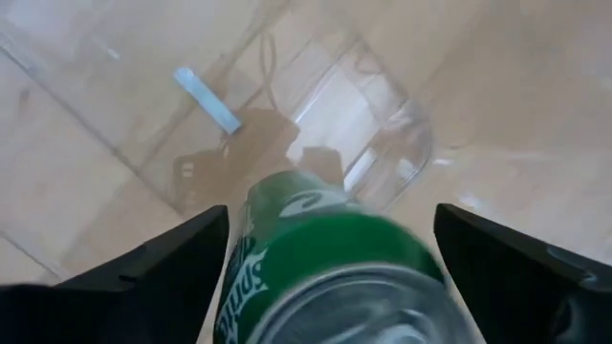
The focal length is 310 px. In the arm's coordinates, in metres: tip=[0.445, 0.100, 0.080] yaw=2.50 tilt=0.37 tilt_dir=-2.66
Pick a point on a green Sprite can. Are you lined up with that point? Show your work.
Green Sprite can: at (335, 280)
Going straight down, the gripper lands at: (331, 225)
Gap right in the image ≈ -0.012 m
Gap up in the image ≈ -0.001 m
Image right, in the arm's axes = (cos(yaw), sin(yaw)) = (cos(2.50), sin(2.50)) = (-0.801, 0.598)
Image up, in the arm's axes = (-sin(yaw), cos(yaw)) = (-0.598, -0.801)
Move = gap right * image right + gap up * image up = -0.012 * (-0.801, 0.598) + (-0.001) * (-0.598, -0.801) = (0.010, -0.006) m
New position = tip + move = (0.445, 0.100) + (0.010, -0.006) = (0.455, 0.094) m
Length of the move = sqrt(0.010^2 + (-0.006)^2) = 0.012 m
Lined up (within 0.02 m)? 0.012 < 0.02, so yes
